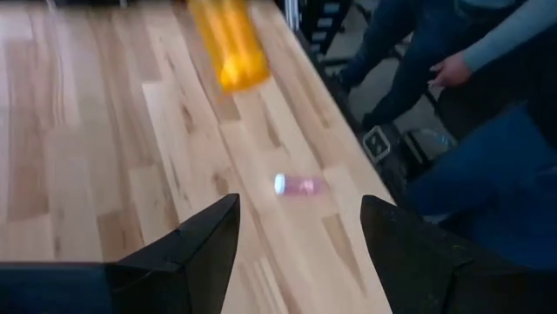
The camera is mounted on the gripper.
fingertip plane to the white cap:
27.1 centimetres.
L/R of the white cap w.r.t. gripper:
Left.
